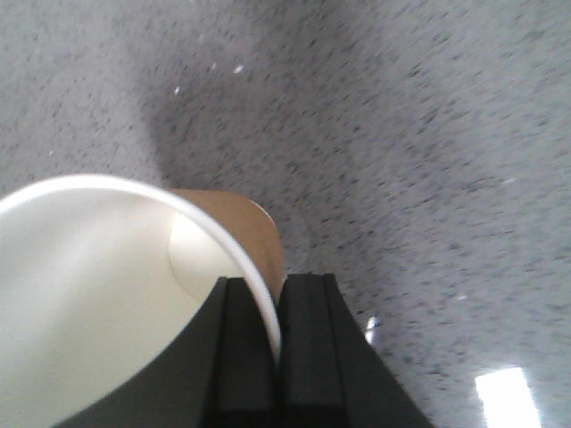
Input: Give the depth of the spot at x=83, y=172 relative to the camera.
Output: The depth is 29.9 centimetres.
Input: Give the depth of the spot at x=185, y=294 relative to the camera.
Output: The depth is 19.6 centimetres.
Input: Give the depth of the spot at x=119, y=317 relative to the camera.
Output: The depth is 16.5 centimetres.
